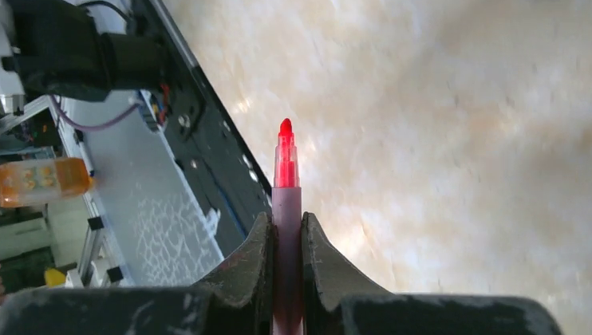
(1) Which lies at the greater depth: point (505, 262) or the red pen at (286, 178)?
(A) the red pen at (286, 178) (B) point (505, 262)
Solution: (B) point (505, 262)
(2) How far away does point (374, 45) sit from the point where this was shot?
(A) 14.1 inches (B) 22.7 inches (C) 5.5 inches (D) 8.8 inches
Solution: (D) 8.8 inches
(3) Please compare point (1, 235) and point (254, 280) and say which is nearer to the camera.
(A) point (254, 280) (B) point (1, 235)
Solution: (A) point (254, 280)
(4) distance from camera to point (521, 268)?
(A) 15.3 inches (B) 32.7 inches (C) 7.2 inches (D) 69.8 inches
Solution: (C) 7.2 inches
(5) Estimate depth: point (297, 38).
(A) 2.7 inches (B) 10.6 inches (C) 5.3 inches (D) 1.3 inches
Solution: (B) 10.6 inches
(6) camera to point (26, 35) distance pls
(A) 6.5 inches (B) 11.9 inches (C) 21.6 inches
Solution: (B) 11.9 inches
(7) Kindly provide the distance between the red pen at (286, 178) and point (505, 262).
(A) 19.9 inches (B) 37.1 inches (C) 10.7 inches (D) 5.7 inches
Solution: (D) 5.7 inches
